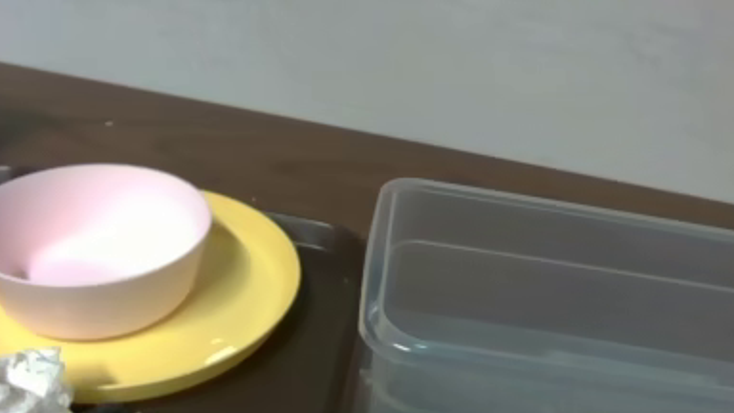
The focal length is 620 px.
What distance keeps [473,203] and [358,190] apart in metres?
0.210

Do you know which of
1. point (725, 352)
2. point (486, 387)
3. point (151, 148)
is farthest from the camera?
point (151, 148)

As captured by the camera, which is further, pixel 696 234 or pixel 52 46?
pixel 52 46

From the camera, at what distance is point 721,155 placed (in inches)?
21.94

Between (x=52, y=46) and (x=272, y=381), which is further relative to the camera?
(x=52, y=46)

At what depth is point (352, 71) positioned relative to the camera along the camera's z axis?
58.6 cm

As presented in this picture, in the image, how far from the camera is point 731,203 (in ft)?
1.895

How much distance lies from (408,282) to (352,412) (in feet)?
0.265

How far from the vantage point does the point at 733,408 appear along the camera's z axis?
210 mm

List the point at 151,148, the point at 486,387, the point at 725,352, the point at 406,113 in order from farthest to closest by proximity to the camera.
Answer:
the point at 406,113
the point at 151,148
the point at 725,352
the point at 486,387

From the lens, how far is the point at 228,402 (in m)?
0.303

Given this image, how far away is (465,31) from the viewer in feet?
1.802

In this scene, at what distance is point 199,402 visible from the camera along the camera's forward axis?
30.2cm

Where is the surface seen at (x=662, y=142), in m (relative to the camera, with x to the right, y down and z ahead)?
(0.279, -0.061, 0.562)

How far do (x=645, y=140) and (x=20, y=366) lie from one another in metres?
0.520

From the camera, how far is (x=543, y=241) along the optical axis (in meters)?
0.323

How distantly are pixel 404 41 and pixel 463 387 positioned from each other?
0.404 meters

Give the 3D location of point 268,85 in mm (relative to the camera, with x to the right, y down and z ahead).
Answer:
(-92, -115, 607)

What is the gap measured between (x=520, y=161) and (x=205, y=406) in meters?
0.399

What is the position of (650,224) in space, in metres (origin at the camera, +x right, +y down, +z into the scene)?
(0.149, 0.009, 0.312)

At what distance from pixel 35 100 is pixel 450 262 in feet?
1.425

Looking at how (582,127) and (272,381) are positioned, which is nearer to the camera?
(272,381)

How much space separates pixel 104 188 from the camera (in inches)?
15.17
